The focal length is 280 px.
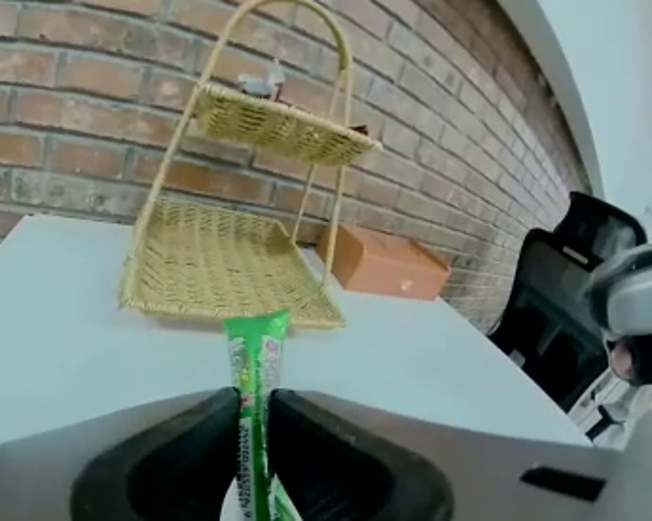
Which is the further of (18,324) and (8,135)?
(8,135)

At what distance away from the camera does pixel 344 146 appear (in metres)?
0.24

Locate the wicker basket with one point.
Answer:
(226, 258)

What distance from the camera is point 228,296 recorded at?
1.011ft

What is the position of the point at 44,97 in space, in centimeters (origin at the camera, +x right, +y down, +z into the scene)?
(-35.5, -22.4, 22.5)

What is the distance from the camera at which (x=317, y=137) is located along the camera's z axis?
0.22m

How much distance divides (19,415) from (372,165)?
63.9 centimetres

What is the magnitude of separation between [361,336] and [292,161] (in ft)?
1.01

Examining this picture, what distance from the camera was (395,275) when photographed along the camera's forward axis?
0.53 metres

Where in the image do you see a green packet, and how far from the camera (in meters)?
[258, 463], 0.090 meters

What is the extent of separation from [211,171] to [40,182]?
10.51 inches

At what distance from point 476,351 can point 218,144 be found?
0.56 m

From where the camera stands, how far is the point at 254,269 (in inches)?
15.32

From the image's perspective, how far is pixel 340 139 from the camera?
0.23 m

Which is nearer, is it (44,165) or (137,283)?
(137,283)

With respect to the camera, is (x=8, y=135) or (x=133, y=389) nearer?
(x=133, y=389)

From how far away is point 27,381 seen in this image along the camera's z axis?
12.7cm

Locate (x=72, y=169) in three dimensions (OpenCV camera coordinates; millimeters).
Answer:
(-352, -134, 291)

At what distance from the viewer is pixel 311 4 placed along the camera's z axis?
0.23 meters
